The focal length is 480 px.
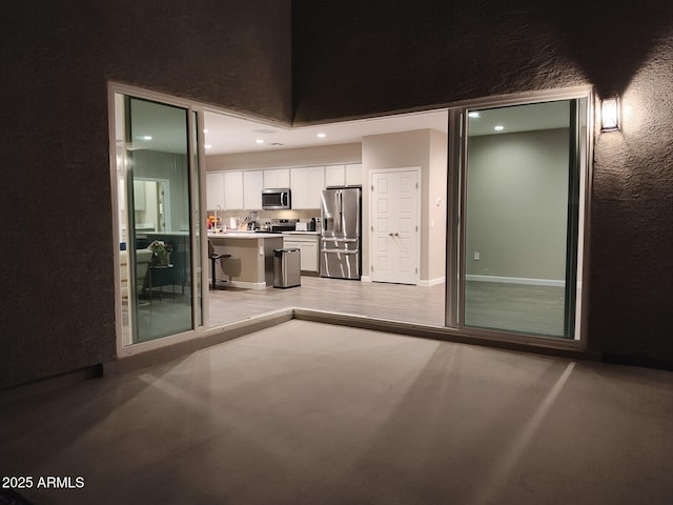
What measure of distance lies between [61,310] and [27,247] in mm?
499

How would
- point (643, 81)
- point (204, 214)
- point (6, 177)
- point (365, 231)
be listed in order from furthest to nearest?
1. point (365, 231)
2. point (204, 214)
3. point (643, 81)
4. point (6, 177)

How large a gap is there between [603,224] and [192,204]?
354 cm

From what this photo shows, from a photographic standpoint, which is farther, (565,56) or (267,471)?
(565,56)

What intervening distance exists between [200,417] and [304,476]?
972mm

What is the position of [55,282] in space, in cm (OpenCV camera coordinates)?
(-196, 21, 335)

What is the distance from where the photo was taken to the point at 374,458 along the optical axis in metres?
2.42

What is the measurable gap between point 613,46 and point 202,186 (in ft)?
12.0

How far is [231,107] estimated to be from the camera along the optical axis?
15.7 feet

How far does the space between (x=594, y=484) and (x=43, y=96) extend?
12.8 ft

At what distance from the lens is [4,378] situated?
10.3 feet

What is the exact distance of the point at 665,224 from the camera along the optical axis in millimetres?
3715

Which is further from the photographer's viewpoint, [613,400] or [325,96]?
[325,96]

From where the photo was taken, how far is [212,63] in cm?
451

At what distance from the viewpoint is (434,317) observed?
561 cm

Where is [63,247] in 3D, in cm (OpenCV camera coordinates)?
(-192, -3, 339)

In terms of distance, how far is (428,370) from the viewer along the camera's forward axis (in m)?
3.83

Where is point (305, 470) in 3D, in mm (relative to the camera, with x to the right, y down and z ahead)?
(-148, 1041, 2301)

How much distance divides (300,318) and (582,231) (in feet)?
10.3

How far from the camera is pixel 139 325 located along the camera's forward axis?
13.3ft

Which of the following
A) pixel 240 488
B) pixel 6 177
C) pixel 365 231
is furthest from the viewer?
pixel 365 231

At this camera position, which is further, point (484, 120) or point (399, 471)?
point (484, 120)

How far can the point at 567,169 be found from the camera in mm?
4195
